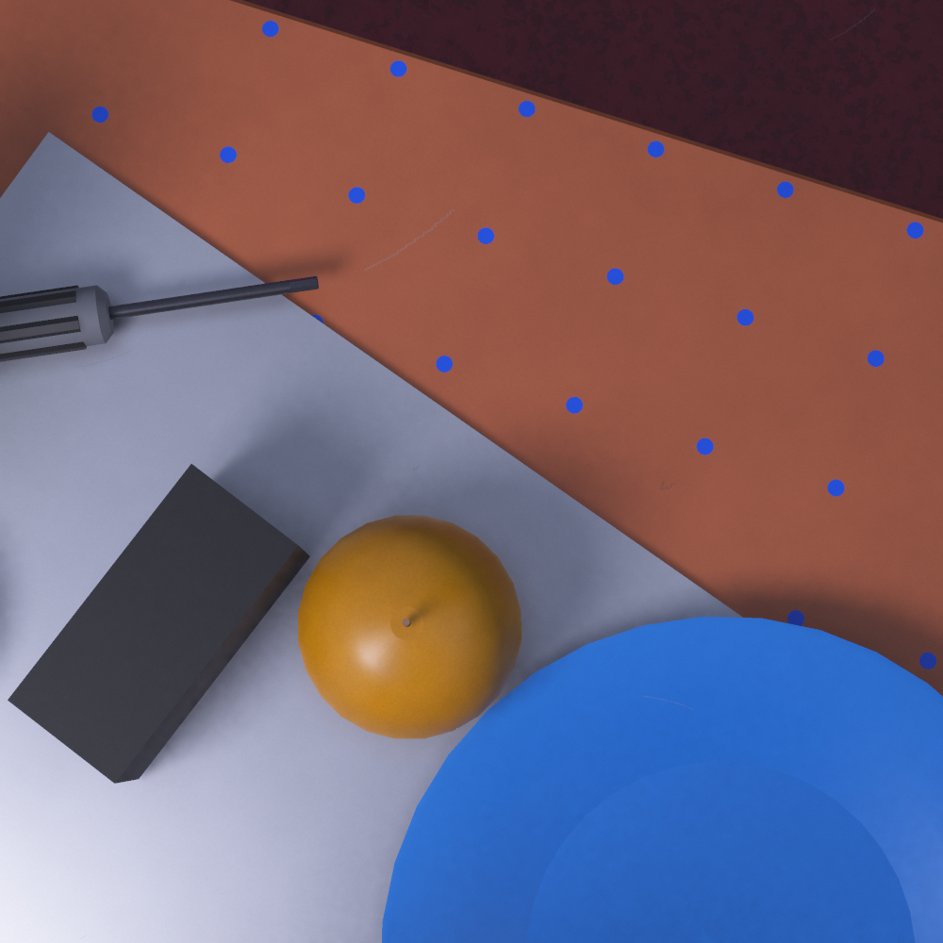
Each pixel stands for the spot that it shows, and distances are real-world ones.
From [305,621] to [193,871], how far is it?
11.0cm

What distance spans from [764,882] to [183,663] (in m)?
0.221

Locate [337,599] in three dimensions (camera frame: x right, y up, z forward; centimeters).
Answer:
(-4.5, -4.3, 84.4)

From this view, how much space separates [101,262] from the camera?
921mm

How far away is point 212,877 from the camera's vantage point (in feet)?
2.951

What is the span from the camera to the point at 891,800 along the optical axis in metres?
0.893

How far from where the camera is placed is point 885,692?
0.885 meters

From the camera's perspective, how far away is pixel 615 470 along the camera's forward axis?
3.003 feet

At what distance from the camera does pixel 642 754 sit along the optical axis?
35.29 inches

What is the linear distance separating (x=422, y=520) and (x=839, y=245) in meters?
0.191

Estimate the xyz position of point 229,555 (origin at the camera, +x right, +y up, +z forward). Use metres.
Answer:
(-0.082, -0.029, 0.851)

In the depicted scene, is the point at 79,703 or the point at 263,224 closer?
the point at 79,703

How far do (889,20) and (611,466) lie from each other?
79.1 cm

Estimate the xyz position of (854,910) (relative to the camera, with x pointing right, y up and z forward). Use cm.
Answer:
(13.6, -15.6, 89.3)

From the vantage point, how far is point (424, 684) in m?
0.839

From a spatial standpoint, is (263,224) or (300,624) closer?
(300,624)

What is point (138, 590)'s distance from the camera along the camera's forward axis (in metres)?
0.850

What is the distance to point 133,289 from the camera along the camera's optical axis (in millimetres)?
920

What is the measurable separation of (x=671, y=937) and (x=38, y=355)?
307mm

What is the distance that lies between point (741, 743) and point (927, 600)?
0.086 m
